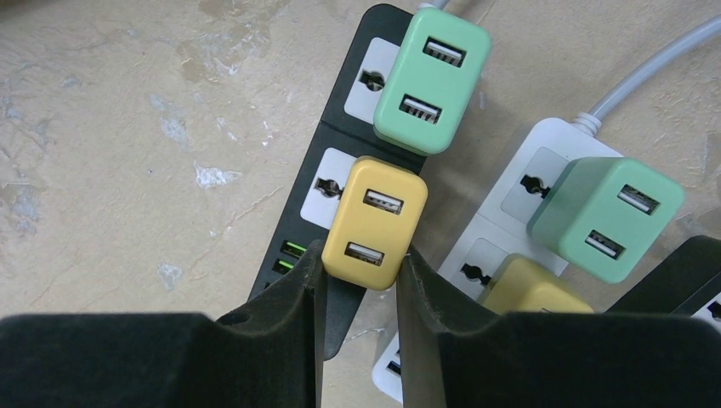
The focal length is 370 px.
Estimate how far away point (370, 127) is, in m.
0.155
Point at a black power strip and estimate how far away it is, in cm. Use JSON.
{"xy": [343, 133], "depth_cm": 15.7}
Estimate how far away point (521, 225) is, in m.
0.170
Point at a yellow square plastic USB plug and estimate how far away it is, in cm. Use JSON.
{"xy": [383, 195], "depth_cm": 11.8}
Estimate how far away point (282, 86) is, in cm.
20.8
